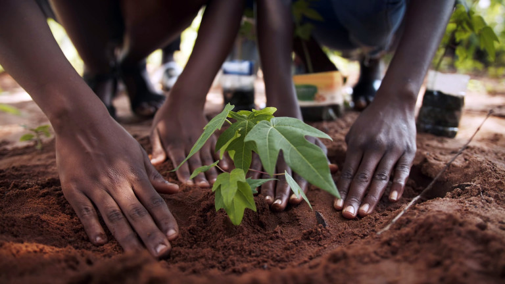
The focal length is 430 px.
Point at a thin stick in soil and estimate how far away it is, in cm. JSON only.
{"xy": [434, 179], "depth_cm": 61.9}
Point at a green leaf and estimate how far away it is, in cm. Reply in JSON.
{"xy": [293, 150], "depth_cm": 53.0}
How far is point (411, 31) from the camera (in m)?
0.913
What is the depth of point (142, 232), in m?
0.619
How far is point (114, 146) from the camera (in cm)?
72.3
